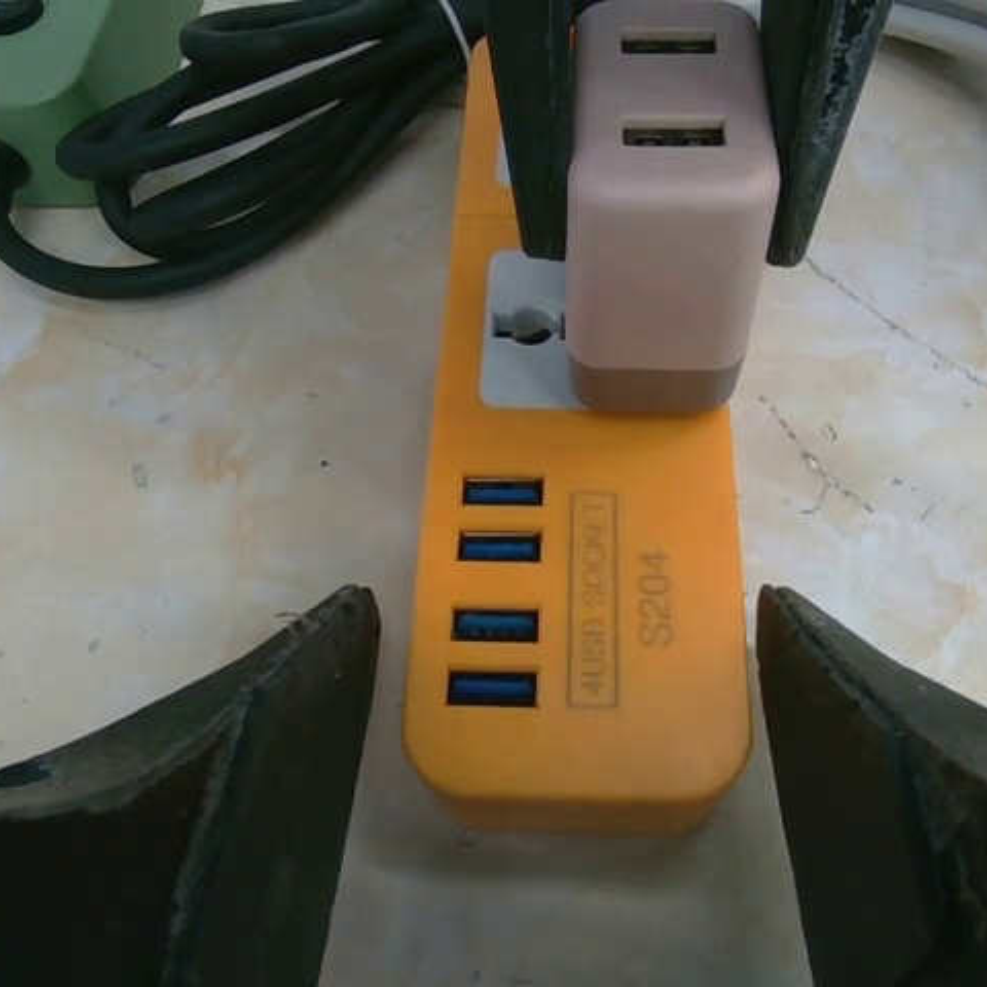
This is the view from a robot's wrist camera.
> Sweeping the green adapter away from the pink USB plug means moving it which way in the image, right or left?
left
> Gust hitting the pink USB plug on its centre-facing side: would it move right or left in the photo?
right
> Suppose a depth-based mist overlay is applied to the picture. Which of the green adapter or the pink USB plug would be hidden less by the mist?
the pink USB plug
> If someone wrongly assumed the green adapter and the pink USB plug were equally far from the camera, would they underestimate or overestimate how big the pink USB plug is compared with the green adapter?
overestimate
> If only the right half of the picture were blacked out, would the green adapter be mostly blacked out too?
no
